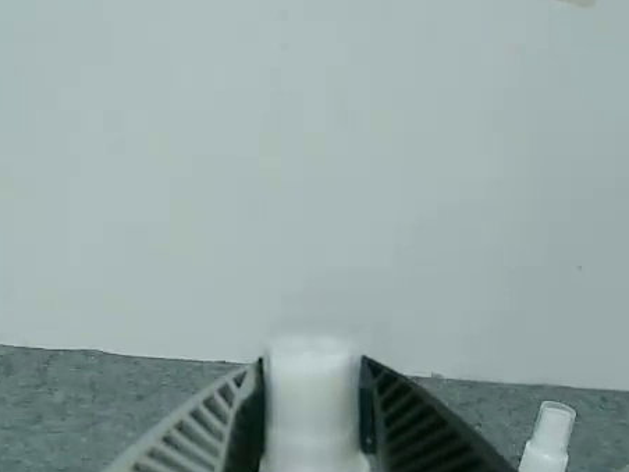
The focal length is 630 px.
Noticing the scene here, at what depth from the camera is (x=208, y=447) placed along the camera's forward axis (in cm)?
9.6

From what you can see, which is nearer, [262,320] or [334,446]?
[334,446]

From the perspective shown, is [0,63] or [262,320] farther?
[262,320]

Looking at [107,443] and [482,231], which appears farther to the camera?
[482,231]

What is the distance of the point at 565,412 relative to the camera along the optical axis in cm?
31.5

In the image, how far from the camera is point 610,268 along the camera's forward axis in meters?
0.53

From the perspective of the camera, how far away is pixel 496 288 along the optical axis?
1.735 ft

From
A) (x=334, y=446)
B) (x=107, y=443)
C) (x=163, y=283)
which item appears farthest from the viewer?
(x=163, y=283)

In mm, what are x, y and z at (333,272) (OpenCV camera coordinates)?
(15, 30, 510)

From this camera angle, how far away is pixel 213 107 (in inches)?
17.90

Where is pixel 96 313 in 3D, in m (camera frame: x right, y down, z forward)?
(-0.173, 0.062, 0.507)

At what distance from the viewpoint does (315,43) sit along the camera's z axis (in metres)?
0.44

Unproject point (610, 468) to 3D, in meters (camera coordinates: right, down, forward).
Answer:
(0.233, 0.183, 0.475)

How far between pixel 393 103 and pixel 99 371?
296 mm

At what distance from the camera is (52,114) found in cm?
44.9

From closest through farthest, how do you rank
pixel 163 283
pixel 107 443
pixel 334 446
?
pixel 334 446 < pixel 107 443 < pixel 163 283

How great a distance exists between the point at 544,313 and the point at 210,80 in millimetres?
340

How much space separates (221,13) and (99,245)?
19.4cm

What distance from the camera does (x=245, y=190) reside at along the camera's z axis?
47.8 centimetres

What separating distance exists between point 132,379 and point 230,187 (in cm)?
16.1

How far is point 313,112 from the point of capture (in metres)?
0.46

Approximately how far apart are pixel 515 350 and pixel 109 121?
1.267ft

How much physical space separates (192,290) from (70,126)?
14.9 cm
